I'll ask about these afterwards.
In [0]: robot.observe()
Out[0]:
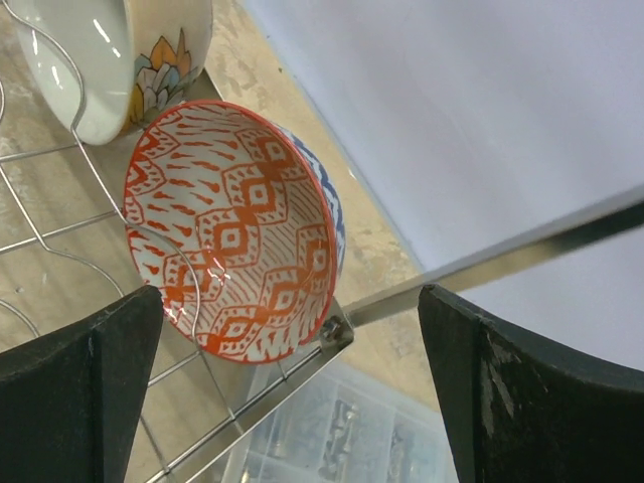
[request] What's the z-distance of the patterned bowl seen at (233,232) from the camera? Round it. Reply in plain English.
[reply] Depth: 23cm.
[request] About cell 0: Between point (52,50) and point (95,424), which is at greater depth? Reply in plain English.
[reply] Point (52,50) is the farther one.
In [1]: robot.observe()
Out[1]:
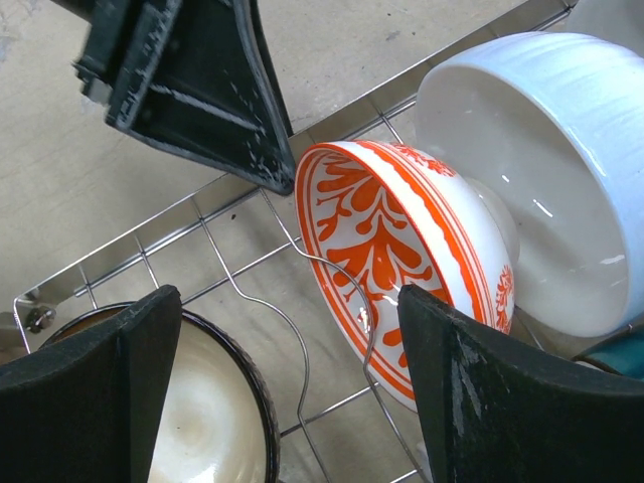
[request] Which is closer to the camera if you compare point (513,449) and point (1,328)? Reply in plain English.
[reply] It's point (513,449).
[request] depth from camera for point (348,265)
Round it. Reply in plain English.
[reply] The depth is 22cm.
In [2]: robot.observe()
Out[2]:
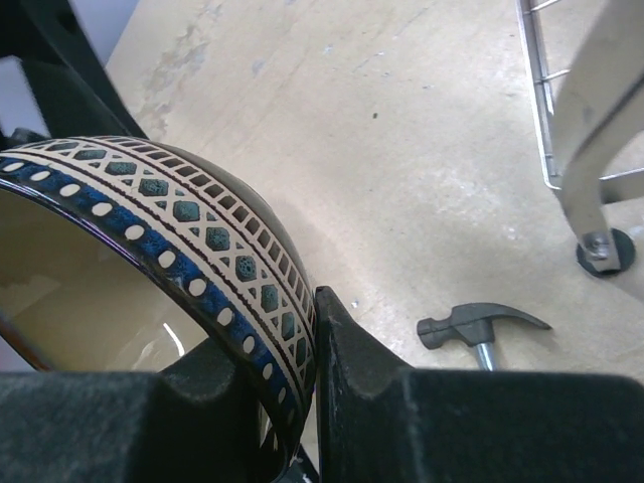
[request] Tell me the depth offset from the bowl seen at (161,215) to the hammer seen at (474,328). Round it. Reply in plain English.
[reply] 15cm more distance.
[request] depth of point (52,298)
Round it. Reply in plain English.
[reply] About 14cm.
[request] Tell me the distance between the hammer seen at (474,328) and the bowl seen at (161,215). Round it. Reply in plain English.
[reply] 19cm or so.
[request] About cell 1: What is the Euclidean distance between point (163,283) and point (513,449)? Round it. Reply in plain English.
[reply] 25cm or so.
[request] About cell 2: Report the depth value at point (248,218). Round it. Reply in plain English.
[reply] Point (248,218) sits about 10cm away.
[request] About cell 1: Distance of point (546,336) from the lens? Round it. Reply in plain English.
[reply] Around 25cm.
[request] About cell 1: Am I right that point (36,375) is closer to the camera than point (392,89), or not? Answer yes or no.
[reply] Yes.
